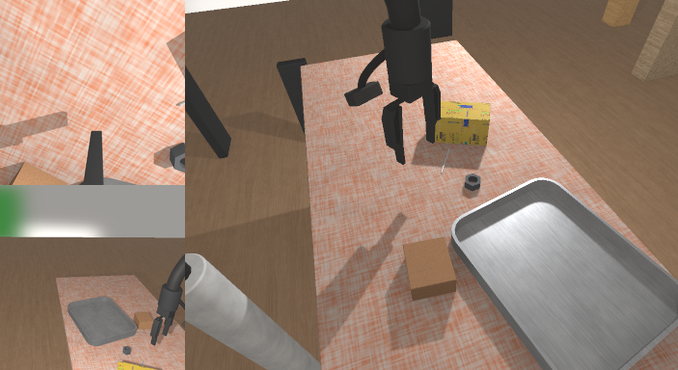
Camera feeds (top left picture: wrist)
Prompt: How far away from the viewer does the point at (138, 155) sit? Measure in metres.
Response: 0.24 m

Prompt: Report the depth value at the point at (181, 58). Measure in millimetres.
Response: 186 mm

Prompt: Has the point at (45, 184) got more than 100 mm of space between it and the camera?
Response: yes

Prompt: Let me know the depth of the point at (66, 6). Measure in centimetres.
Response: 17 cm

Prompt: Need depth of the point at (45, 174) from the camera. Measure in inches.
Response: 10 in

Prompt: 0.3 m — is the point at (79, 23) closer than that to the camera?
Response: yes

